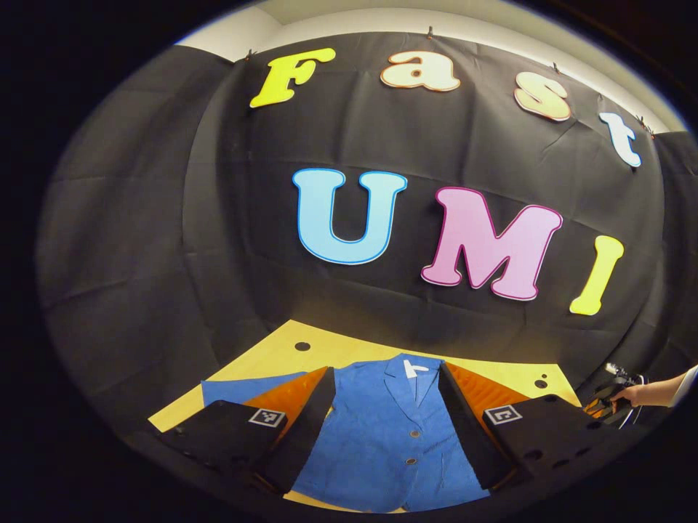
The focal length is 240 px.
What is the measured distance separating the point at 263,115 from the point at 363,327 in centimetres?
88.4

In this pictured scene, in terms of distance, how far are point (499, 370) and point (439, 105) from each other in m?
0.945

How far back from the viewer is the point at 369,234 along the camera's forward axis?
0.617 m

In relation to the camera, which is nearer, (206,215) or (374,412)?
(374,412)

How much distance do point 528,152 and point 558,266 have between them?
0.362 m

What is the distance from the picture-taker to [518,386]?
1.640 ft

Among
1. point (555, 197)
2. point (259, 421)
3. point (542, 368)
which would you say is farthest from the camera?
point (542, 368)

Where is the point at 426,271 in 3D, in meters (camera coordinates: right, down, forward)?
(0.205, 0.029, 0.592)

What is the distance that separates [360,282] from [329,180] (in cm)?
34.6

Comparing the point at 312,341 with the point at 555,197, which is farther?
the point at 312,341

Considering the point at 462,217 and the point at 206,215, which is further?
the point at 206,215

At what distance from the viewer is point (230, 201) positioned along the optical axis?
74.2 centimetres

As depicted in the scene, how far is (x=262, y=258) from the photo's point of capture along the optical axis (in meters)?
0.778

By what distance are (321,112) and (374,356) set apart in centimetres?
85.6

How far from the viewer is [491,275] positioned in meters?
0.531

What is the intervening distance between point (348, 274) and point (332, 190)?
0.280m

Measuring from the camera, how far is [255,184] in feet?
2.254

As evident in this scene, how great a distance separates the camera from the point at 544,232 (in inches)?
17.10

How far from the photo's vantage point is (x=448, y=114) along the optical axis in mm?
434

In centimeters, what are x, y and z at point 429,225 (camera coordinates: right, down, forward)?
(20.1, -10.5, 55.7)

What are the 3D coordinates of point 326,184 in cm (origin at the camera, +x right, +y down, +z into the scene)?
(-6.6, -23.9, 60.8)

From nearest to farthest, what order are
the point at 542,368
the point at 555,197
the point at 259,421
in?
the point at 259,421 < the point at 555,197 < the point at 542,368

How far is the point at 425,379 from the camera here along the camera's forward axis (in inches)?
22.94
